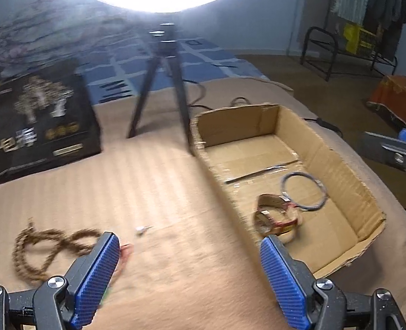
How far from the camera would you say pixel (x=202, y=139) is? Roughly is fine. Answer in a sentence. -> The estimated depth of pixel (x=202, y=139) from the camera is 355 mm.
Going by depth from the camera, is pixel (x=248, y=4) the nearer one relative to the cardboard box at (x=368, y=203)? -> No
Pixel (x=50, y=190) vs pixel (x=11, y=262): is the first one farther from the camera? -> Yes
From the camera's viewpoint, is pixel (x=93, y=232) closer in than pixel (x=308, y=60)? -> Yes
